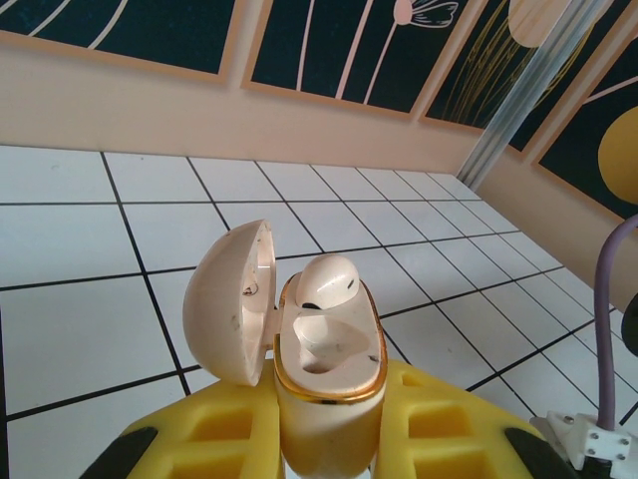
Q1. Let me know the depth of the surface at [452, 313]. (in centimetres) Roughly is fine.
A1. Somewhere near 46 cm.

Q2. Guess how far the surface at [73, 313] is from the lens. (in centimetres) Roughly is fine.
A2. Around 28 cm.

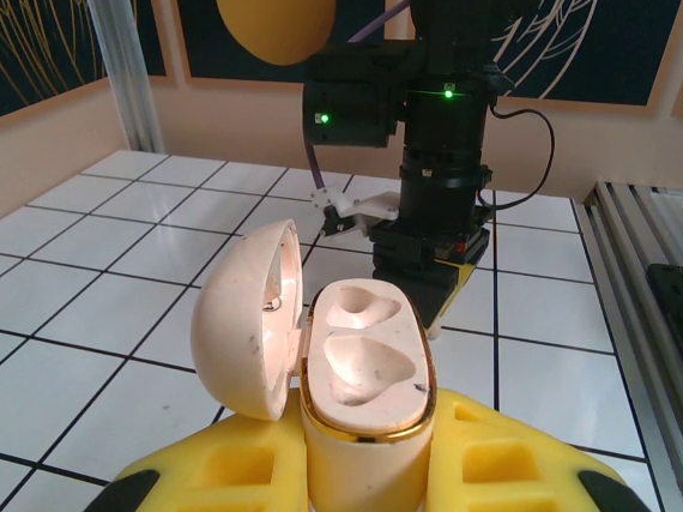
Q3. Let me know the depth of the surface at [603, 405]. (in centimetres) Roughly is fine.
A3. Somewhere near 35 cm.

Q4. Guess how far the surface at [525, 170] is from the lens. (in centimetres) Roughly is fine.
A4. Around 68 cm.

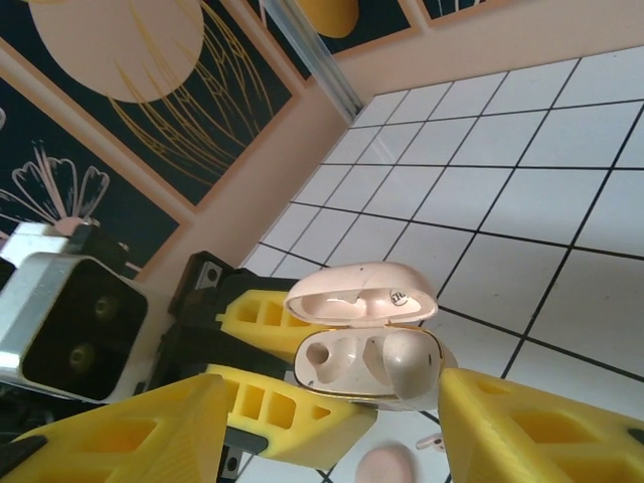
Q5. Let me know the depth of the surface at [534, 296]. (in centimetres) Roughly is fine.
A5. Somewhere near 36 cm.

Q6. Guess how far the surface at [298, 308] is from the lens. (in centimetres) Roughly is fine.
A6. Around 14 cm.

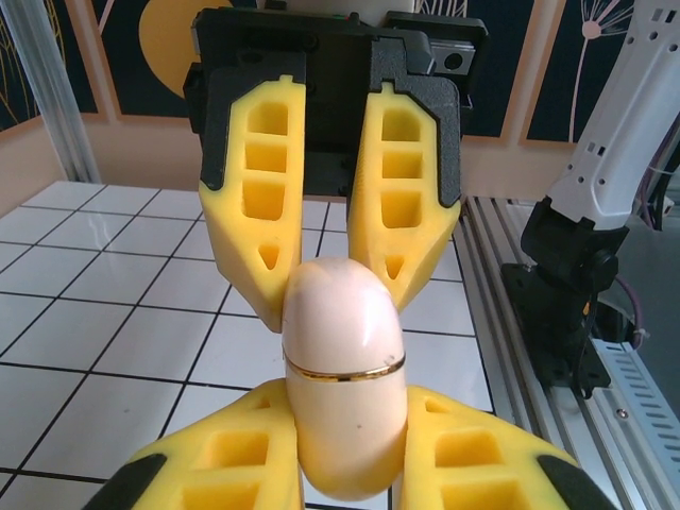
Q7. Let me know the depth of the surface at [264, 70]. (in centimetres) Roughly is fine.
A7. Somewhere near 12 cm.

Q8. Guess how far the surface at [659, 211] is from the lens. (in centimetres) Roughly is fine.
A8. Around 64 cm.

